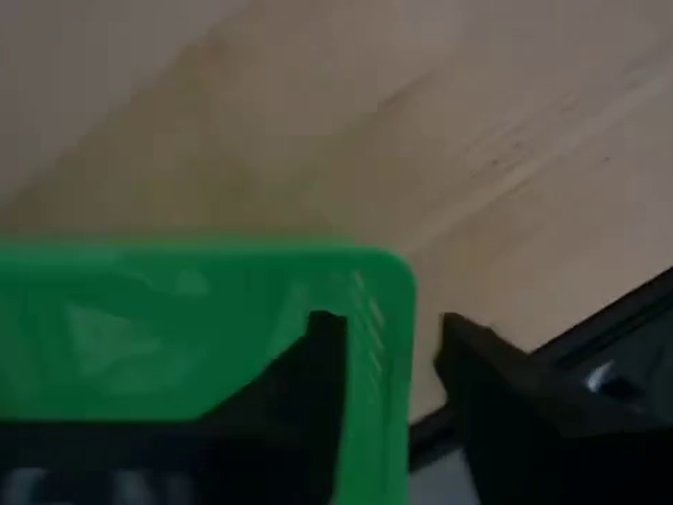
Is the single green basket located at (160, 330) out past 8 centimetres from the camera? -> Yes.
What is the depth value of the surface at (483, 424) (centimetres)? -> Approx. 8.1 centimetres.
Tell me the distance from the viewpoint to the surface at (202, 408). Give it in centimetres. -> Approx. 18.7 centimetres.
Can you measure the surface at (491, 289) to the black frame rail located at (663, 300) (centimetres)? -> Approx. 7.0 centimetres.
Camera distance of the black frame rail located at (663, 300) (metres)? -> Approx. 0.173 metres.
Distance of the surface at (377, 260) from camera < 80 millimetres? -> No.
